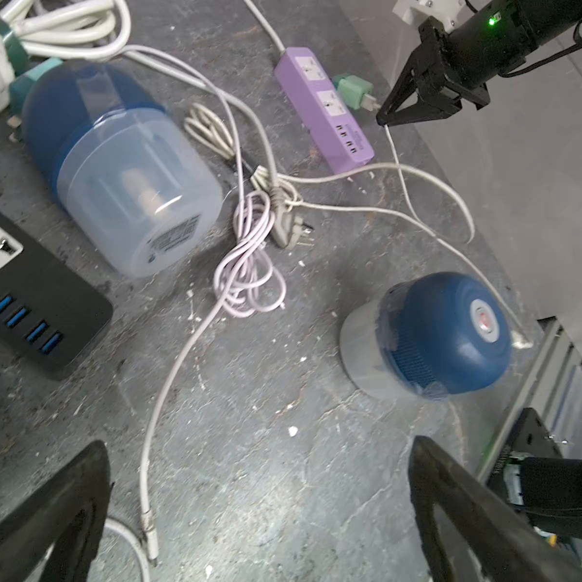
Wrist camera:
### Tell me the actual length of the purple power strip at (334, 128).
159 millimeters

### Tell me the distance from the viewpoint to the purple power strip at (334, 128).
380 millimeters

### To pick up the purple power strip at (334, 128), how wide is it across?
54 millimeters

